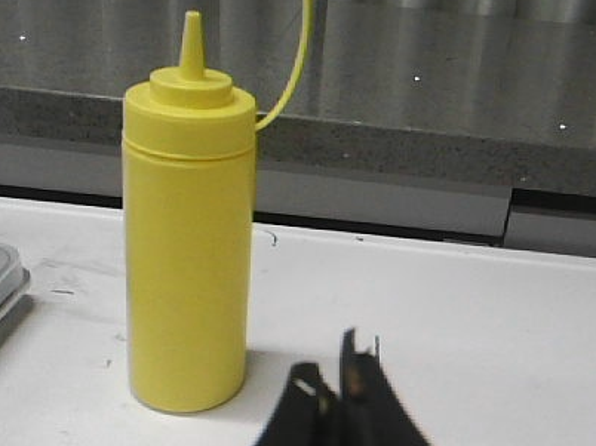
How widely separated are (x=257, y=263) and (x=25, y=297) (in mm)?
158

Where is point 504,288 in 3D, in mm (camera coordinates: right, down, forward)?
(152, 48, 533)

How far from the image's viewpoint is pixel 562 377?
0.440 m

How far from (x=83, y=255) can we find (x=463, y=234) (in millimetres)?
297

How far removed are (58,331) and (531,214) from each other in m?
0.364

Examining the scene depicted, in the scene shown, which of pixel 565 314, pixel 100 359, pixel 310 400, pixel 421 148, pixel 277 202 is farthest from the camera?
pixel 277 202

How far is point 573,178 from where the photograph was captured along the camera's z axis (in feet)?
1.817

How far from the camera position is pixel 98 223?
0.583 meters

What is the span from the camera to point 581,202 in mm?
580

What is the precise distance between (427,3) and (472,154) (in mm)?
640

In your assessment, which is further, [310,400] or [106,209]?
[106,209]

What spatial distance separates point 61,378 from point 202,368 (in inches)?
3.44

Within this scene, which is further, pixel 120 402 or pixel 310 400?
pixel 120 402

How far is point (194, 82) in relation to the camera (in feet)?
1.090

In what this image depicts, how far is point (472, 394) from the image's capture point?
0.419m

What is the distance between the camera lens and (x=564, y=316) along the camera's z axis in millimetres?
502

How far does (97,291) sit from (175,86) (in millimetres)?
215

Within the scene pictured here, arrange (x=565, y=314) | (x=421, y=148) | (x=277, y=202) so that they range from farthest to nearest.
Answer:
(x=277, y=202) > (x=421, y=148) > (x=565, y=314)

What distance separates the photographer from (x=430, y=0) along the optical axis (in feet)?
3.684

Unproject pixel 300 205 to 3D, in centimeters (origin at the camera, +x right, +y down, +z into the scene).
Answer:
(0.2, -1.5, 59.8)

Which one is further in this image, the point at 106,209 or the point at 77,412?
the point at 106,209

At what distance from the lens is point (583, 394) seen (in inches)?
16.71

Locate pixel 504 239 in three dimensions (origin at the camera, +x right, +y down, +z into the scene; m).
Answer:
(0.170, 0.013, 0.596)
